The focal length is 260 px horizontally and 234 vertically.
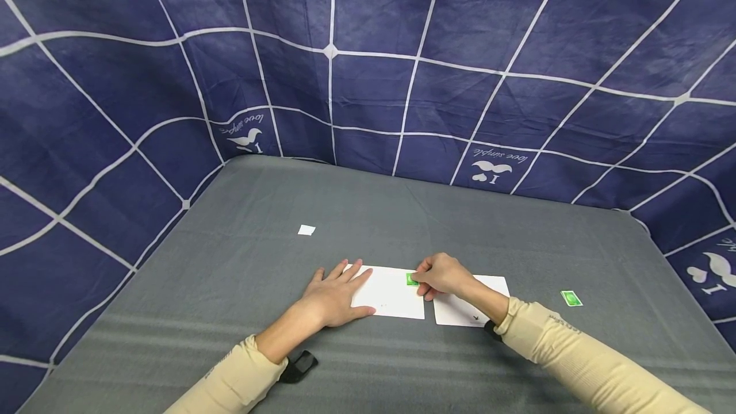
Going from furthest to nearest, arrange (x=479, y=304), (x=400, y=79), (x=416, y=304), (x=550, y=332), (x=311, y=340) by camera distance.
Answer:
(x=400, y=79) > (x=416, y=304) > (x=311, y=340) > (x=479, y=304) > (x=550, y=332)

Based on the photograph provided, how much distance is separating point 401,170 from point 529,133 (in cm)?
28.2

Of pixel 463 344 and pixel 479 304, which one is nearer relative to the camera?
pixel 479 304

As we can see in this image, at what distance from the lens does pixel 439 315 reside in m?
0.432

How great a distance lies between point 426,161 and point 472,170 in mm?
114

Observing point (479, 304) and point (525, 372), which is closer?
point (479, 304)

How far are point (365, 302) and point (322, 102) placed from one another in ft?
1.366

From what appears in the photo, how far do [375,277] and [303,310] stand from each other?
0.535ft

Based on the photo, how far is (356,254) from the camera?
1.614ft

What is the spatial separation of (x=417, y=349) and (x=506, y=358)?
138 mm

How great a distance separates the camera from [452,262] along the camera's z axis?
40.8cm

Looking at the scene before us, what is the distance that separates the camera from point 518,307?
31.4cm

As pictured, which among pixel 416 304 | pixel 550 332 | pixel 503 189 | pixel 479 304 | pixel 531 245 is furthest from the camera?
pixel 503 189

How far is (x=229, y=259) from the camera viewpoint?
1.515 ft

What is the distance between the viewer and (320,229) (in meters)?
0.523

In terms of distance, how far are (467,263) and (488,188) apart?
10.33 inches

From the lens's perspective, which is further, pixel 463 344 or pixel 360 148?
pixel 360 148

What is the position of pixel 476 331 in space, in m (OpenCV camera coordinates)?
(0.165, 0.222, 0.423)

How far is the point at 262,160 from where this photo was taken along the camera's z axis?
646 millimetres

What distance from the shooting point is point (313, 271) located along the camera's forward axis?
1.520 ft

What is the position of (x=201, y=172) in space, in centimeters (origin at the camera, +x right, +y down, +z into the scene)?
(-36.6, -8.1, 56.3)

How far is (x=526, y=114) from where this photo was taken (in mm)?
508

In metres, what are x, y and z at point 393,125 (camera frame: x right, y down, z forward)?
(0.043, -0.189, 0.556)
